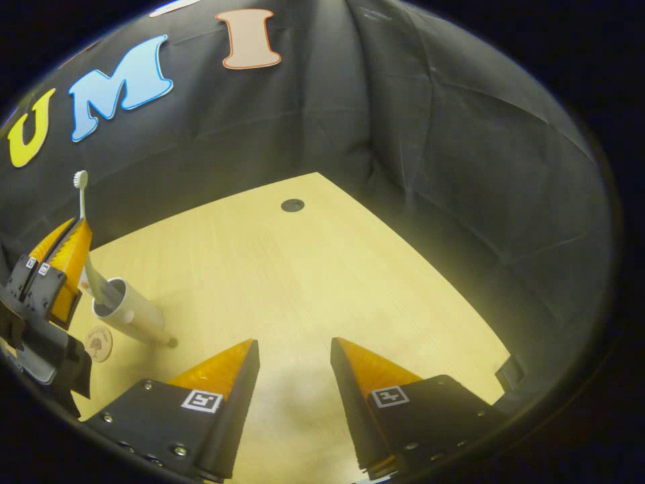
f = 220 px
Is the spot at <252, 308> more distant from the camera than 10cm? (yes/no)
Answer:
Yes.
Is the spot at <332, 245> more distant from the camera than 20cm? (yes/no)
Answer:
Yes.
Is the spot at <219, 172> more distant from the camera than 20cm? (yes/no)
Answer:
Yes.
